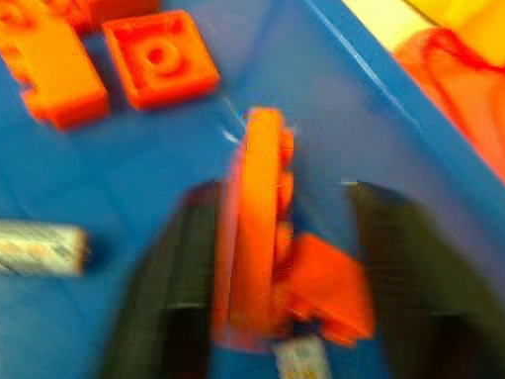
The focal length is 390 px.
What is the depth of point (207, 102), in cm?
14.6
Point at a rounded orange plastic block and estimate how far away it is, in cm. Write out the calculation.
Location: (165, 66)
Endpoints: (150, 15), (175, 102)
Span in pixels = sqrt((175 - 150)**2 + (102 - 15)**2) = 91 px
Physical span ~ 3.4 cm
Distance from the camera = focal length * physical span / span in pixels = 390 * 3.4 / 91 = 14.6 cm
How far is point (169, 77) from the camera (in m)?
0.140
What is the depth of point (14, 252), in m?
0.107
